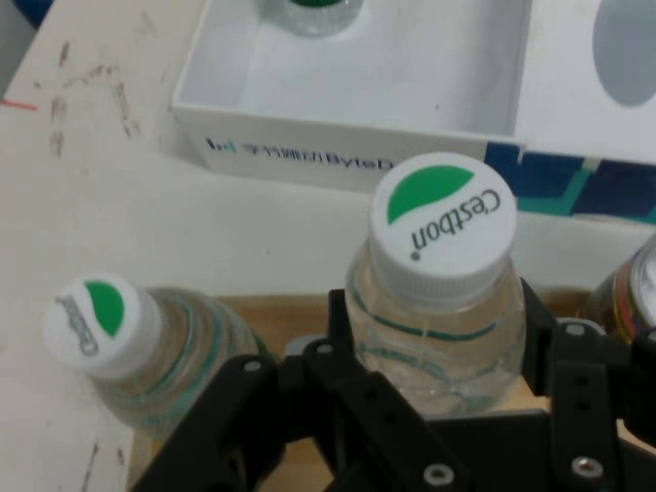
Tell me the x, y and z of the bottle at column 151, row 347 as seen from the camera, in centimetres, with x right, y down, z forward.
Answer:
-5.6, 3.3, 19.8
